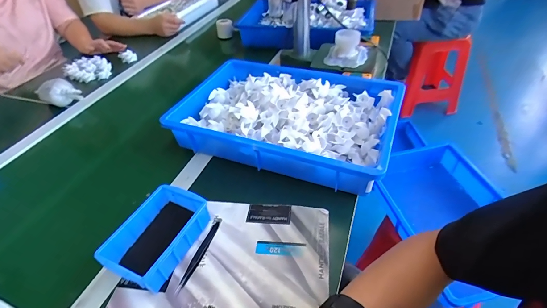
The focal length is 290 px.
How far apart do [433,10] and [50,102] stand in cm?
170.1

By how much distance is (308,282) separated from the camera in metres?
0.401

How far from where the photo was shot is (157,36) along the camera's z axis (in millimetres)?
1132

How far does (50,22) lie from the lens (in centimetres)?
110.9

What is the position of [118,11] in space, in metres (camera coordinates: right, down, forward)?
(-0.649, -0.597, 1.233)

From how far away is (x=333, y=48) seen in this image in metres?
0.802

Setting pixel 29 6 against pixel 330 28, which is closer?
pixel 330 28

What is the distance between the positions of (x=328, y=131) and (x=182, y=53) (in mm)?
955

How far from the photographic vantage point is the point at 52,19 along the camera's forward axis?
3.649 ft

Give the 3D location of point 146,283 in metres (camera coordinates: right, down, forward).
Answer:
(-0.165, 0.168, 0.382)

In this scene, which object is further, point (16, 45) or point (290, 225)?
point (16, 45)

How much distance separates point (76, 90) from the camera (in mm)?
767

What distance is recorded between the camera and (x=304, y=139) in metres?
0.526

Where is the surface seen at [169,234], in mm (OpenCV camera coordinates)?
(-170, 131, 480)

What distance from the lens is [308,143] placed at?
51.6cm

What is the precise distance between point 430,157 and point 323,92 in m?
0.508

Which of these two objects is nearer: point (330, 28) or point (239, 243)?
point (239, 243)

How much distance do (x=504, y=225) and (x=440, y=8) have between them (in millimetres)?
1603

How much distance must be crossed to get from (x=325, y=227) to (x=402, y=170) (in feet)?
1.940

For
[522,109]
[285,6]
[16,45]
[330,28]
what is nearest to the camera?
[285,6]

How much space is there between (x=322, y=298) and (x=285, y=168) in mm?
221

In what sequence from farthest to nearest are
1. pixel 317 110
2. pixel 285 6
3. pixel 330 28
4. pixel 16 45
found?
pixel 16 45, pixel 330 28, pixel 285 6, pixel 317 110

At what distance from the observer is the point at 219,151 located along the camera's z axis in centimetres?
57.7
